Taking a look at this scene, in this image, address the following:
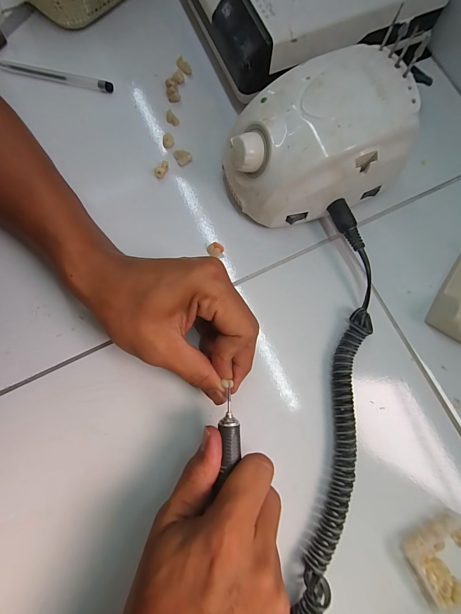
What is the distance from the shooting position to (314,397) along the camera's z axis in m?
0.254

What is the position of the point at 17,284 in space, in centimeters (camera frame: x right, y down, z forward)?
(-19.9, -2.1, 27.0)

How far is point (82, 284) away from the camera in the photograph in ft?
0.667

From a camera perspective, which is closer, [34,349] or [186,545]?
[186,545]

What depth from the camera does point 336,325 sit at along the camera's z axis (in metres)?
0.266

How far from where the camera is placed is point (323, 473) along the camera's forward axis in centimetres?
24.2

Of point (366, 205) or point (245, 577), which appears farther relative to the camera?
point (366, 205)

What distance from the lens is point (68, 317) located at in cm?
26.0

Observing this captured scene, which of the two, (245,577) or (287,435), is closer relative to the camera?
(245,577)

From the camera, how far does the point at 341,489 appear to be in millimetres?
228

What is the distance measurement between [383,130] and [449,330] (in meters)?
0.168

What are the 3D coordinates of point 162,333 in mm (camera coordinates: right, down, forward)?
(-46, 18, 197)

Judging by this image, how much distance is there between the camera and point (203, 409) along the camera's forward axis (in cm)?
24.8

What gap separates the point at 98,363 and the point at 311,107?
263 mm

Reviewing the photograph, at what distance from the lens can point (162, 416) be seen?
247 millimetres

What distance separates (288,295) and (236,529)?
180 mm

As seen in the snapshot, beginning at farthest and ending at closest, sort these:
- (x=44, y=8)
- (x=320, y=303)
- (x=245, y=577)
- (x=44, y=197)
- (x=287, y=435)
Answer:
1. (x=44, y=8)
2. (x=320, y=303)
3. (x=287, y=435)
4. (x=44, y=197)
5. (x=245, y=577)

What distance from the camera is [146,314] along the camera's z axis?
0.192 metres

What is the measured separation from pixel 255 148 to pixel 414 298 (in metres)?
0.192

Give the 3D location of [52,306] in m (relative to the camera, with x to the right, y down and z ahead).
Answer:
(-0.161, -0.001, 0.262)

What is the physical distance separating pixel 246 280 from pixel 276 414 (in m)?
0.119

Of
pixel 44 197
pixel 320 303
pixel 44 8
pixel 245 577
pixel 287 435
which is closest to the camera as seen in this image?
pixel 245 577

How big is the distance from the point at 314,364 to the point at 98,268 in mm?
191
